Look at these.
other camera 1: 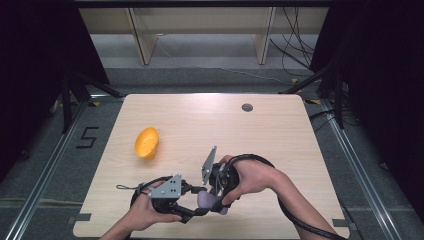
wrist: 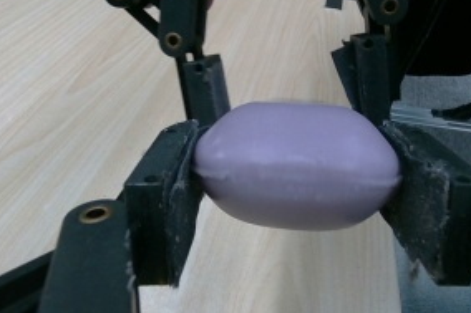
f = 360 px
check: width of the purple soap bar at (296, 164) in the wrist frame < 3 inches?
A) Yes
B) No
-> A) Yes
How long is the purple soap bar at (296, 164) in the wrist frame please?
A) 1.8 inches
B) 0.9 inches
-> A) 1.8 inches
